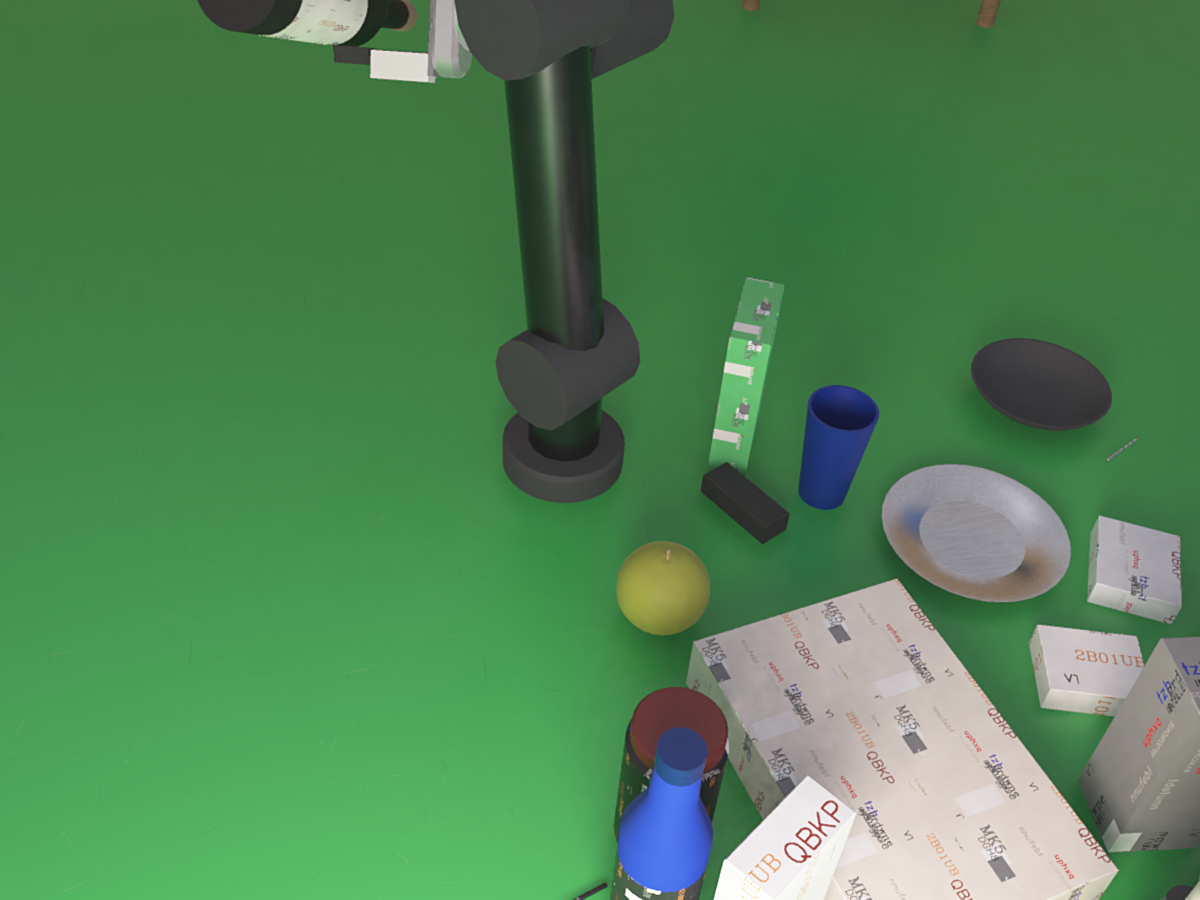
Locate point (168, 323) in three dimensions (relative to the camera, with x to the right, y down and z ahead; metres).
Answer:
(-0.465, -0.136, 1.370)

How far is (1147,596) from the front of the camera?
1136 millimetres

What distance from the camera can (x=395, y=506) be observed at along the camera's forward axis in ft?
3.919

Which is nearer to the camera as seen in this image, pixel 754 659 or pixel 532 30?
pixel 532 30

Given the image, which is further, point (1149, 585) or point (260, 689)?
point (1149, 585)

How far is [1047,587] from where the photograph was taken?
45.25 inches

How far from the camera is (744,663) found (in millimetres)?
1014

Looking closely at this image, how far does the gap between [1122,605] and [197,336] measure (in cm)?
96.3

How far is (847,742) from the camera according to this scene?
0.966 metres

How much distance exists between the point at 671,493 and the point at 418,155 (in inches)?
26.40

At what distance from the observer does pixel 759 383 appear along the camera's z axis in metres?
1.164

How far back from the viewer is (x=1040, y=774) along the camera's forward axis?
0.956 meters

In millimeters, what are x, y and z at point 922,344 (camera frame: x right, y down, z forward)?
(362, -118, 1425)

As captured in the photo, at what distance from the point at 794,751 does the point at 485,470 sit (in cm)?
43.3

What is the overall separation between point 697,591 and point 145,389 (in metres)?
0.616

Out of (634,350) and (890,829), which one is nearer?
(890,829)

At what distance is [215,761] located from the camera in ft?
3.235
